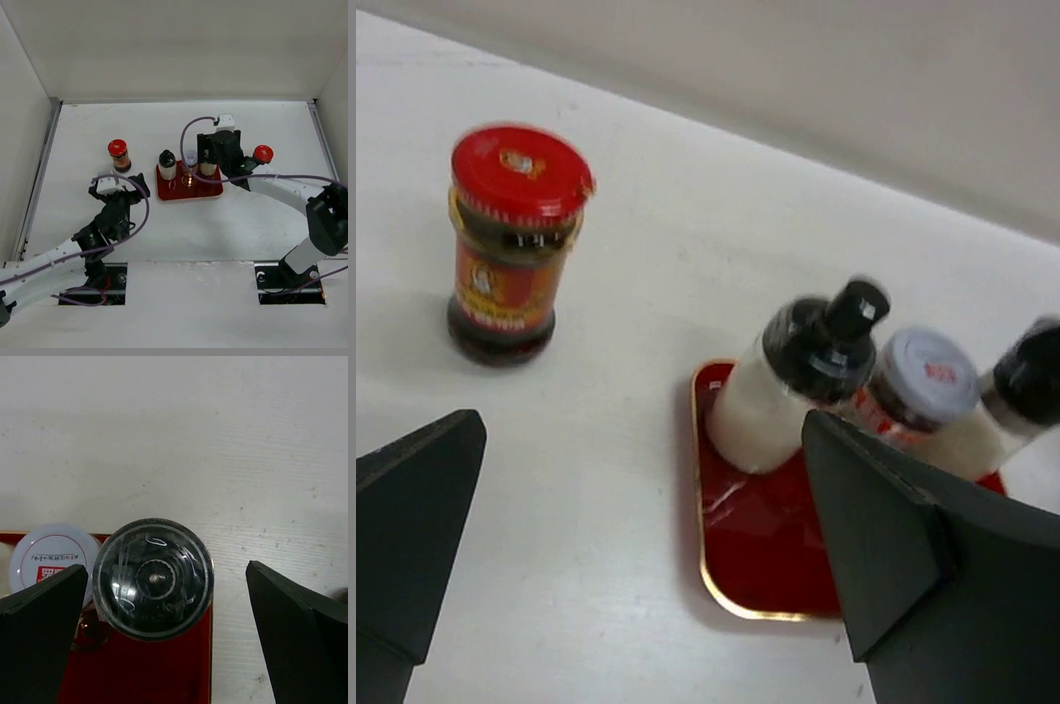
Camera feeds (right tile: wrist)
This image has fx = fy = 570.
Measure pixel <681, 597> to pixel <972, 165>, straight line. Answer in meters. 0.600 meters
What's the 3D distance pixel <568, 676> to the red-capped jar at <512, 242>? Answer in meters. 0.210 meters
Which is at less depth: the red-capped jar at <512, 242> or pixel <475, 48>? the red-capped jar at <512, 242>
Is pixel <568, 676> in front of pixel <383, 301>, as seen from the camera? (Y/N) Y
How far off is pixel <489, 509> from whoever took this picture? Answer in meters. 0.297 meters
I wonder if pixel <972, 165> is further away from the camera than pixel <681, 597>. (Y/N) Y
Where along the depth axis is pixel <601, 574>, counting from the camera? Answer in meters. 0.301 meters
